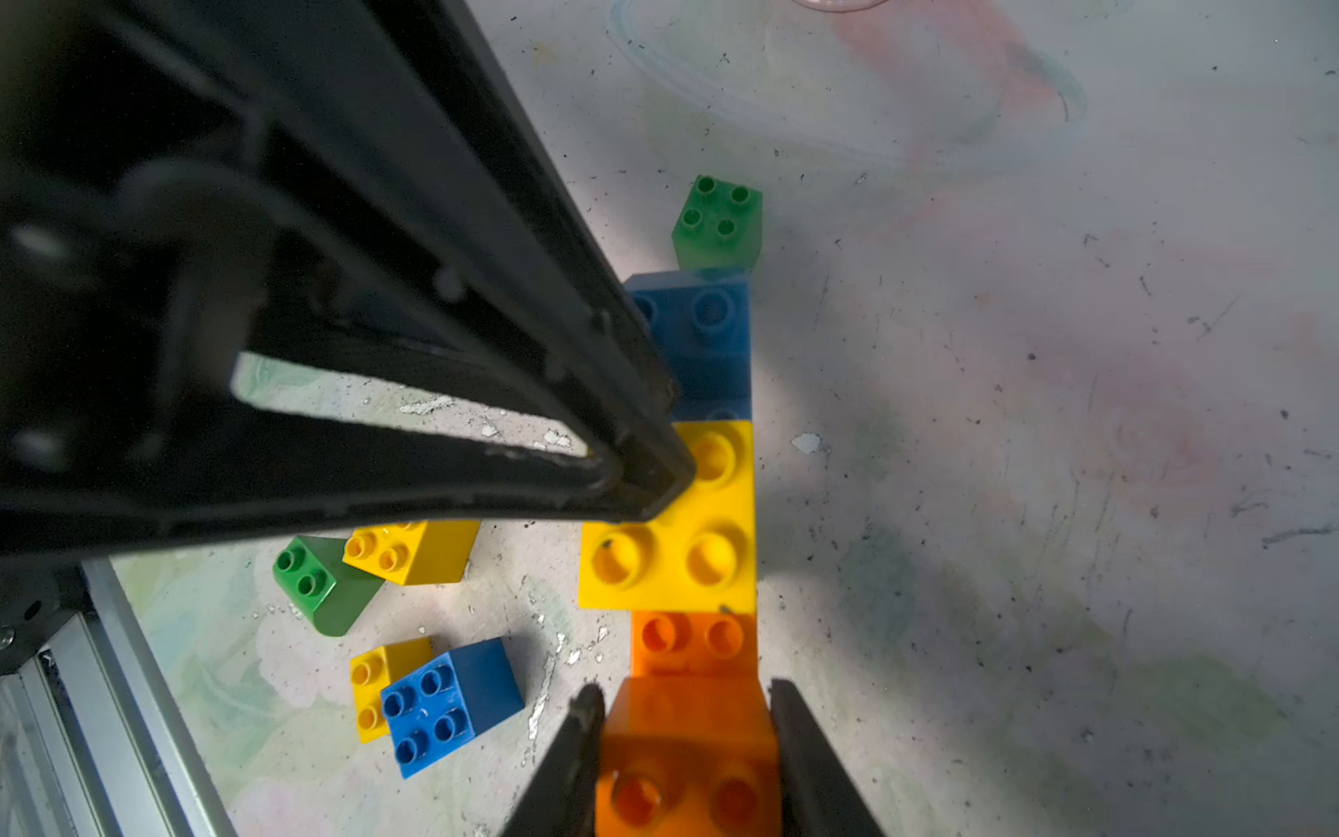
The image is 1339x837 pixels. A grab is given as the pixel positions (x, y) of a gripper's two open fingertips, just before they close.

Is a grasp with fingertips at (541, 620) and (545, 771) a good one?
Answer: No

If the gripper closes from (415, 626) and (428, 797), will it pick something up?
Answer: No

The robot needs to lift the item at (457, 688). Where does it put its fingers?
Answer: [[439, 819], [494, 582]]

